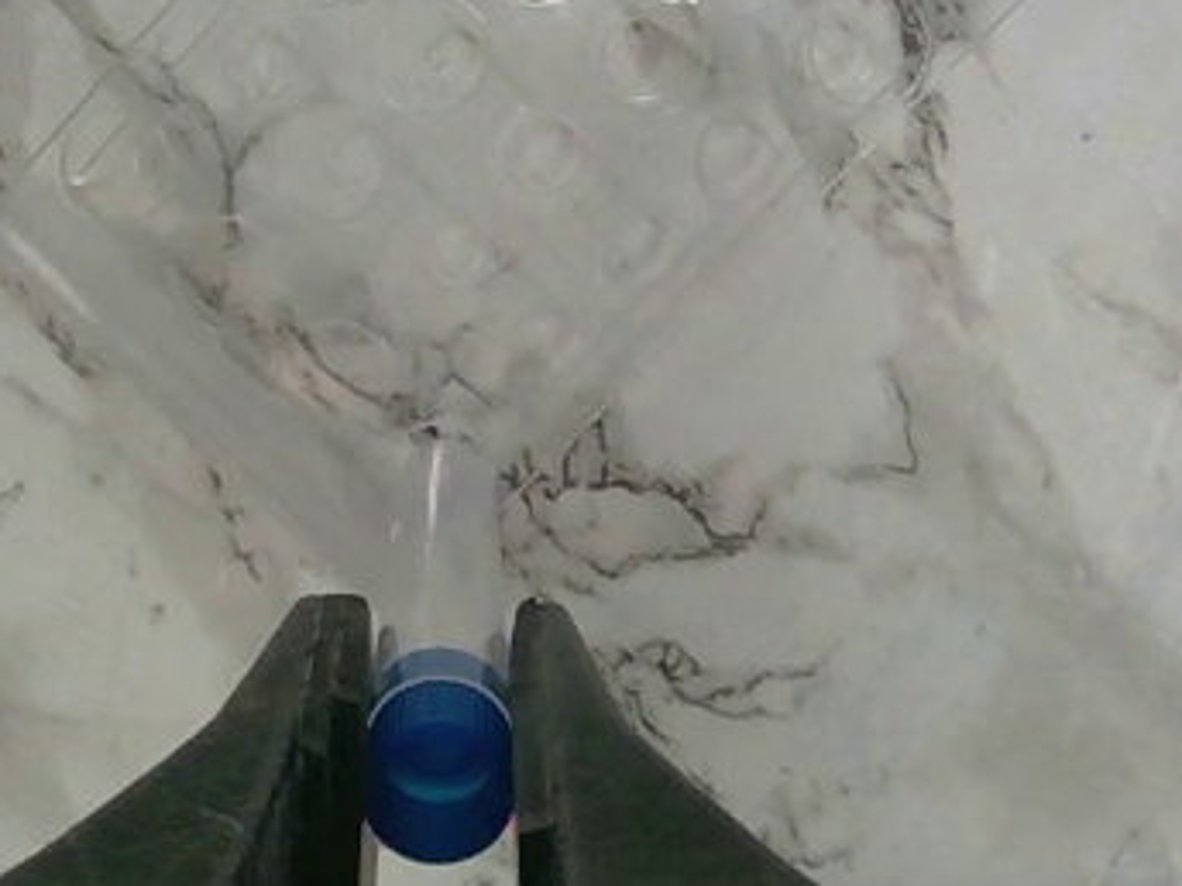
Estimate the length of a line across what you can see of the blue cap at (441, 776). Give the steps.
True span ≈ 1.8 cm
Endpoints: (441, 650), (441, 863)
Span in pixels = 863 - 650 = 213 px
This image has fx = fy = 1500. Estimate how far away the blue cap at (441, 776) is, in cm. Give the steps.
Depth = focal length × true span / span in pixels = 1500 × 1.8 / 213 = 12.7 cm
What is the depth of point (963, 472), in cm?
22.4
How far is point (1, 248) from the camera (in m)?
0.226
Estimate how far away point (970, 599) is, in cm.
22.9
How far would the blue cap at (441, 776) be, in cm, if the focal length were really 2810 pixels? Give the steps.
Depth = focal length × true span / span in pixels = 2810 × 1.8 / 213 = 23.7 cm
